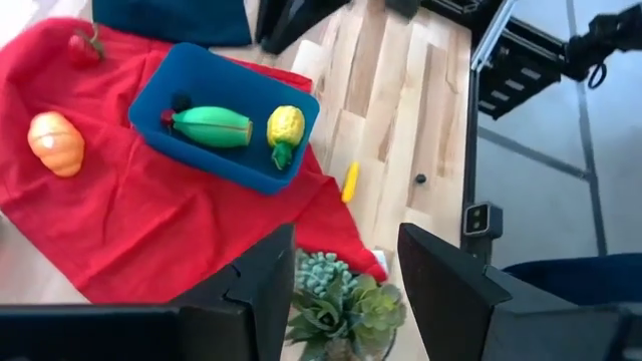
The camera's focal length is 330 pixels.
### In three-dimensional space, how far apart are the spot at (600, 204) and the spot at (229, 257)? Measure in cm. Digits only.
242.6

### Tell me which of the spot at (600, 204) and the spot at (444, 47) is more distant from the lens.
spot at (600, 204)

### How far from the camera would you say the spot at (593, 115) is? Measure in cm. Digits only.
228.3

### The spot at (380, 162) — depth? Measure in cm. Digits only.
49.3

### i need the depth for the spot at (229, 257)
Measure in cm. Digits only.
37.8

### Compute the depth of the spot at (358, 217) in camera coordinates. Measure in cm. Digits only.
45.1

